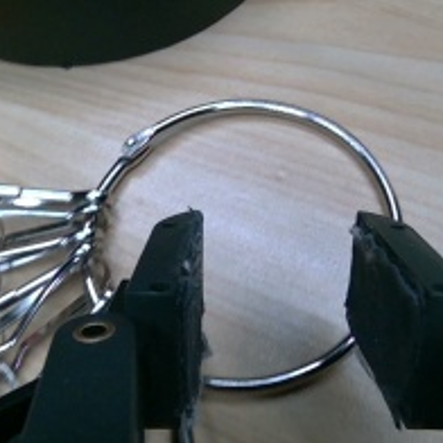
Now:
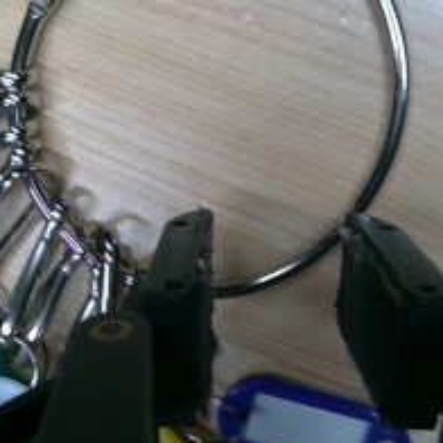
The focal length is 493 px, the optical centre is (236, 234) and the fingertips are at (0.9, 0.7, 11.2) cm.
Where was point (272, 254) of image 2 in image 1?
[294, 355]
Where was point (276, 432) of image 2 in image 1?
out of view
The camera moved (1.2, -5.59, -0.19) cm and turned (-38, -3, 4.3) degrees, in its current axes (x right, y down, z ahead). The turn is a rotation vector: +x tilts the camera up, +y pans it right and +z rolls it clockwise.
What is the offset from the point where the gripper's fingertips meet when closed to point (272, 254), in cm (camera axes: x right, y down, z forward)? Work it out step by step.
Match in image 1: (294, 355)
Lens distortion: small
Corrected for the turn = (294, 355) rotated by (38, 3, -4.3) degrees = (322, 6)
Shift in y = 6 - 254 = -248 px
Pixels from centre = 6 - 234 = -228 px
Depth = (focal length · move down - pixels from centre · move ahead) / shift = (493 · (-5.59) - (-228) · (-0.19)) / (-248) = (-2755.87 - 43.32) / (-248) = -2799.19 / (-248) = 11.3 cm
Right of the camera = (x - centre x) · depth / focal length = (272 - 236) · 11.3 / 493 = 0.8 cm
Down from the camera = (y - centre y) · depth / focal length = (254 - 234) · 11.3 / 493 = 0.5 cm
Offset = (right, down, depth) - fingertips = (0.8, 0.5, 11.3) - (0.9, 0.7, 11.2) = (-0.1, -0.2, 0.1) cm
Between the fingers? yes
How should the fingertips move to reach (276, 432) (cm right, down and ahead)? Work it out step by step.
Match in image 1: out of view, so can't triangulate
Estimated depth ≈ 11.8 cm
Right of the camera = (x - centre x) · depth / focal length = (276 - 236) · 11.8 / 493 = 1.0 cm
Down from the camera = (y - centre y) · depth / focal length = (432 - 234) · 11.8 / 493 = 4.7 cm
Offset = (right, down, depth) - fingertips = (1.0, 4.7, 11.8) - (0.9, 0.7, 11.2) = (0.1, 4.0, 0.6) cm
Between the fingers? no
